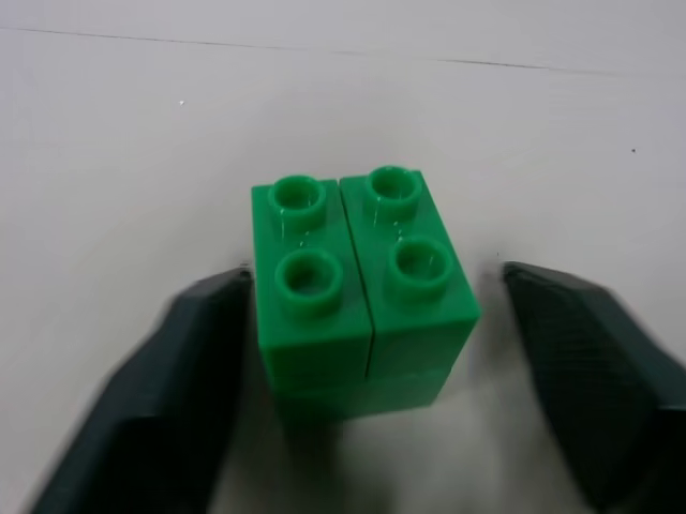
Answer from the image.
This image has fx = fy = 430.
Input: depth of the green cube @ (359, 290)
Output: It's about 7.0 centimeters away.
Input: The green cube @ (359, 290) to the spot at (450, 499), how far?
Output: About 4.5 centimeters apart.
Input: From the viewpoint of this shot, is the spot at (325, 184) under 20 centimeters away?
Output: Yes.
Input: depth of the spot at (450, 499)
Output: I'd estimate 7.9 centimeters.
Input: Give an estimate of the distance between the spot at (325, 184) and the spot at (349, 359).
Output: Roughly 3.5 centimeters.
